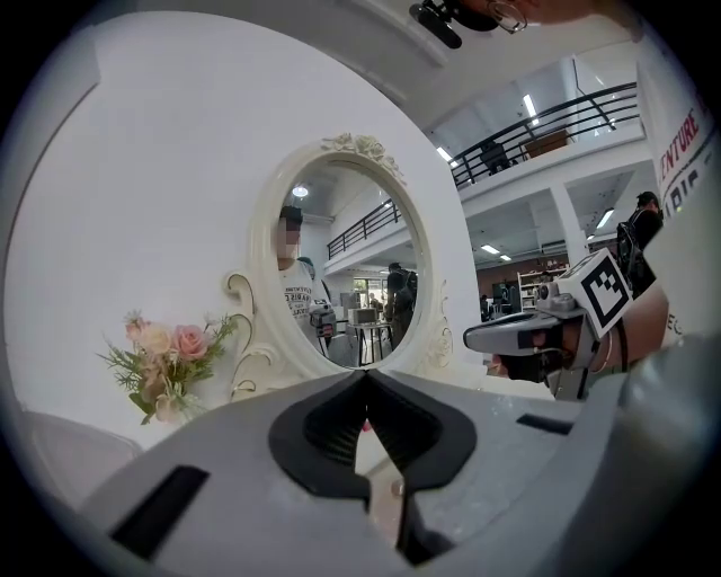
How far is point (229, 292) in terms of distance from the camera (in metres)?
0.233

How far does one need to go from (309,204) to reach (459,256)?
0.703m

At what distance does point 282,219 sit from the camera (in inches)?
11.72

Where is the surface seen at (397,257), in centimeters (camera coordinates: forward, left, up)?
(52.3, -11.2, 9.5)

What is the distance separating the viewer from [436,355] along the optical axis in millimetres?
517

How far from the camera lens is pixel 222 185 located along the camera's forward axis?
0.776ft

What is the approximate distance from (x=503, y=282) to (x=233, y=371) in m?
6.324

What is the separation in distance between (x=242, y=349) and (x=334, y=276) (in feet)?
0.767

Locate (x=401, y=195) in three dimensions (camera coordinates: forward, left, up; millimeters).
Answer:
(525, -135, 312)

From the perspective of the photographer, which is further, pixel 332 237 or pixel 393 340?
pixel 393 340

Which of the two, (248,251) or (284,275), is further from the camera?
(284,275)

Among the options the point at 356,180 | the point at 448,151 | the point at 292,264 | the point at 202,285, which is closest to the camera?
the point at 202,285

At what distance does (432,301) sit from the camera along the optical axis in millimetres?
521

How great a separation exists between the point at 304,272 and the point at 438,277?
44.5 cm

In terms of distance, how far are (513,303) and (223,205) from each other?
12.292 feet

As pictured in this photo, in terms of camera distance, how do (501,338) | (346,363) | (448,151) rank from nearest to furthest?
(501,338) < (346,363) < (448,151)

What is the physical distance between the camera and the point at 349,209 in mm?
435

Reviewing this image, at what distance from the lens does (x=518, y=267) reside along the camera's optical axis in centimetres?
414.0

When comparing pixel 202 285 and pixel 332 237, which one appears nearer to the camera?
pixel 202 285

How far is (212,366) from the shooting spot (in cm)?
20.4

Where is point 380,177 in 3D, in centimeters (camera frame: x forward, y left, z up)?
(49.6, -6.1, 36.0)

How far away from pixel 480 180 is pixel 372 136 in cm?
290.0

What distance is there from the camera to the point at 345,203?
16.84 inches
